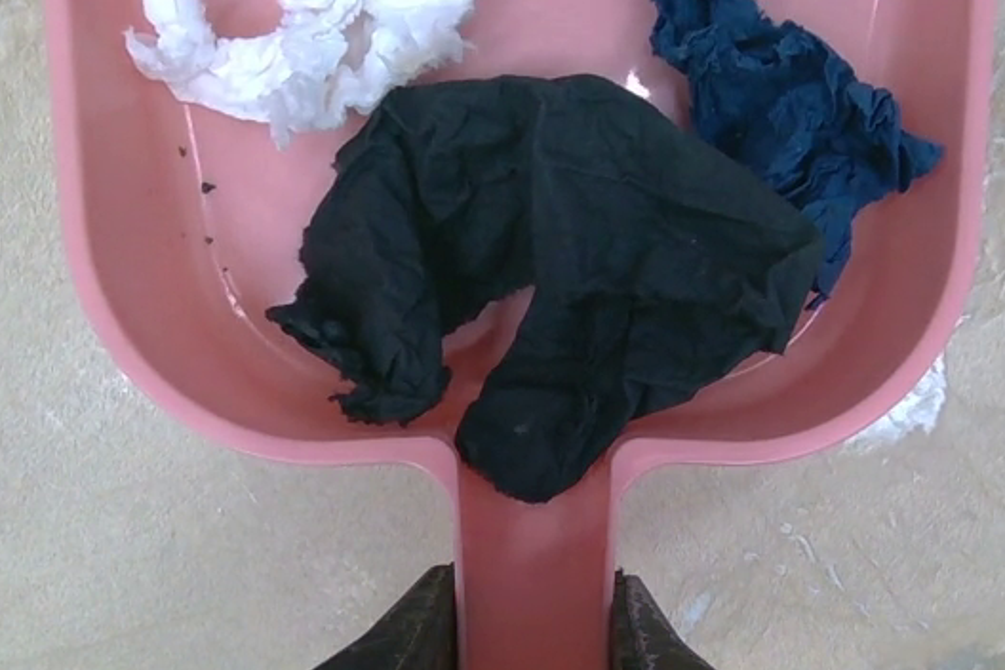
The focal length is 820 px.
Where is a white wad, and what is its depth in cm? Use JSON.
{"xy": [301, 37], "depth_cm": 13.2}
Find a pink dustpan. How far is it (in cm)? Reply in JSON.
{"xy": [170, 276], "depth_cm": 13.7}
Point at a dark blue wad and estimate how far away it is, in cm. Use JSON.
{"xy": [790, 105], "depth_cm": 12.8}
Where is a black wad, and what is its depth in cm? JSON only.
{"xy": [560, 276], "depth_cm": 12.7}
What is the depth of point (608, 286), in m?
0.127
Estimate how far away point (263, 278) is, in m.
0.150
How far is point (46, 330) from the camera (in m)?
0.155
